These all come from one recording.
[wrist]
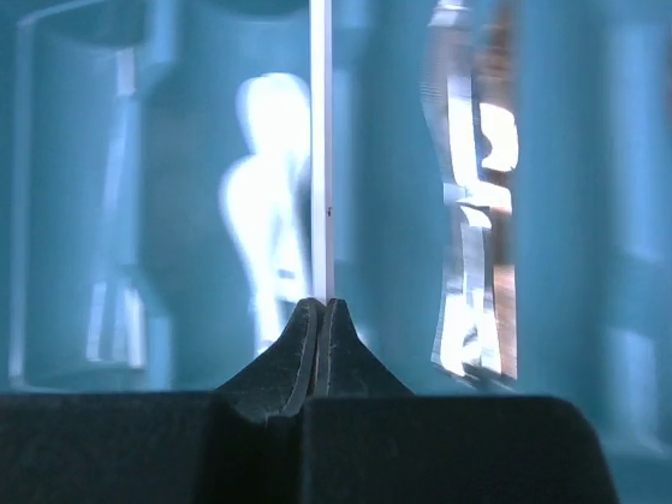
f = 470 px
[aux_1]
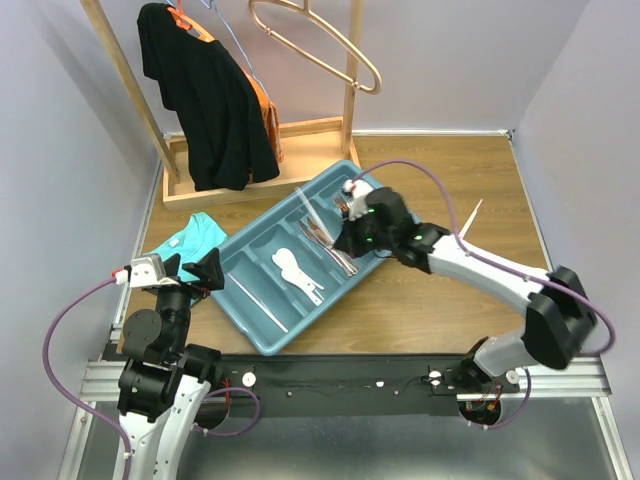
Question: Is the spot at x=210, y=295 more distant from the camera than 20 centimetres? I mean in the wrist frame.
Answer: Yes.

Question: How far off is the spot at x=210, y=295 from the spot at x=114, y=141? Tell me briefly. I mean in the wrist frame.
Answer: My estimate is 14.5 centimetres.

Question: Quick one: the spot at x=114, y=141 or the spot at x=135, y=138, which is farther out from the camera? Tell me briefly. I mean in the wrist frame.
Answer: The spot at x=114, y=141 sits farther back.

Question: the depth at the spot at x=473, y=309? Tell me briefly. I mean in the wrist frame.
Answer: About 25.6 centimetres.

